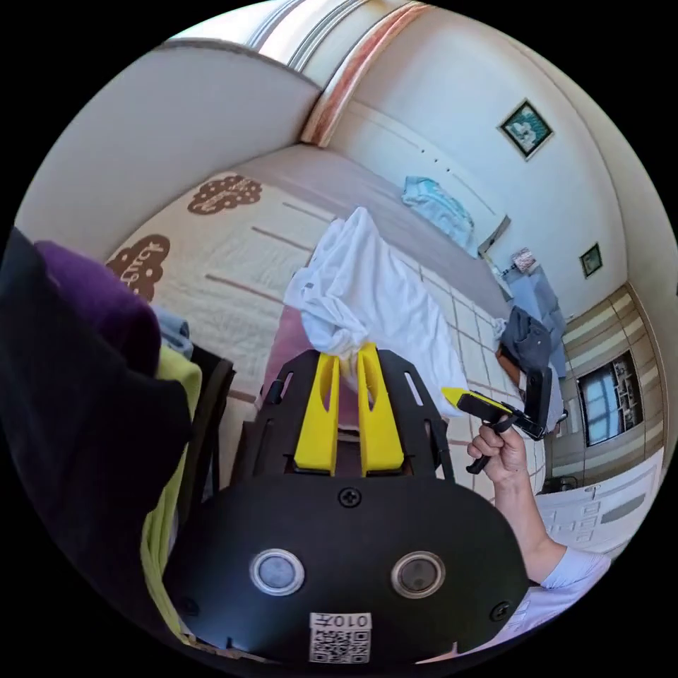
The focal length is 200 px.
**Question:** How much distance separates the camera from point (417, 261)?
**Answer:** Around 73.0 centimeters.

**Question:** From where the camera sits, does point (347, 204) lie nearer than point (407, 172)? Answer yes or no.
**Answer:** Yes.

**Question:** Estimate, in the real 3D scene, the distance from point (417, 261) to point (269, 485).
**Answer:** About 85.1 centimeters apart.

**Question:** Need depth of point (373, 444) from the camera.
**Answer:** 6.8 centimeters or so.

